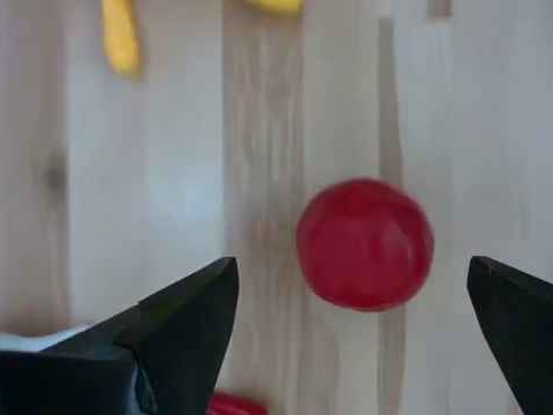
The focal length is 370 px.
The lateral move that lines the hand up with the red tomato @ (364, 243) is 0.4in to the right.
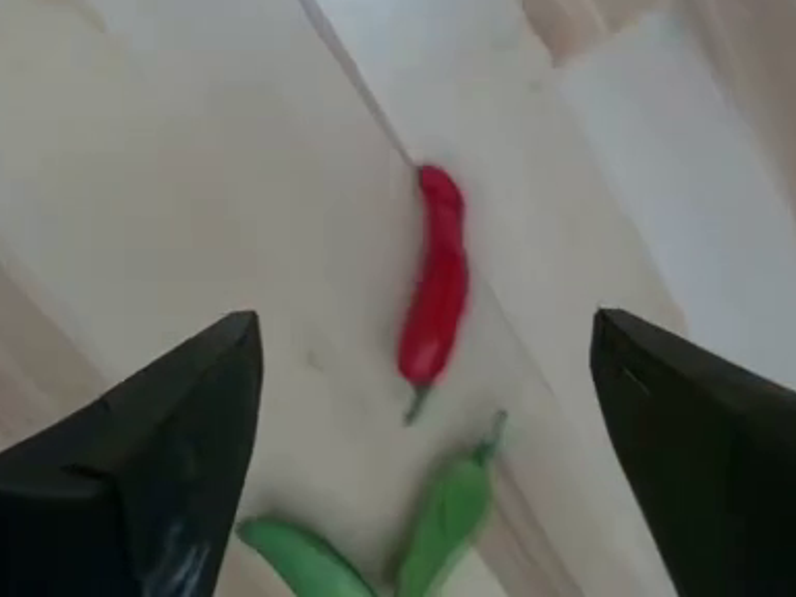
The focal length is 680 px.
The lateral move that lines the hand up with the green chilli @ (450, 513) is 0.5in to the right.
